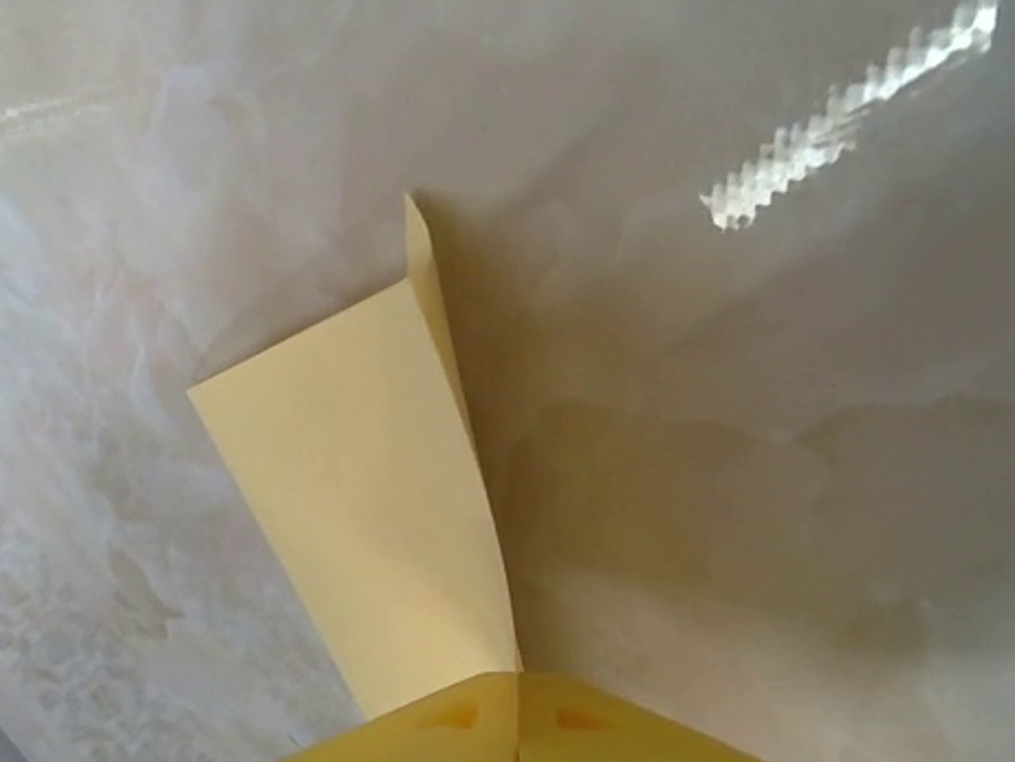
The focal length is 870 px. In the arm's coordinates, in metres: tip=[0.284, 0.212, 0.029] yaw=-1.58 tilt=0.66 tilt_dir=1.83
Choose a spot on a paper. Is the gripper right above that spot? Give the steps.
Paper: pixel (342, 434)
Spot straight below the gripper: (629, 589)
Error right in the picture ≈ -0.042 m
Error up in the picture ≈ 0.010 m
Picture right, in the arm's axes = (cos(yaw), sin(yaw)) = (cos(-1.58), sin(-1.58)) = (-0.009, -1.000)
Picture up, in the arm's axes = (-sin(yaw), cos(yaw)) = (1.000, -0.009)
Move = error right × picture right + error up × picture up = -0.042 × (-0.009, -1.000) + 0.010 × (1.000, -0.009) = (0.010, 0.042) m
Target = tip + move = (0.284, 0.212) + (0.010, 0.042) = (0.294, 0.254) m
Distance to move = √(0.010² + 0.042²) = 0.043 m
Lined up (within 0.02 m)? 0.043 ≥ 0.02, so no
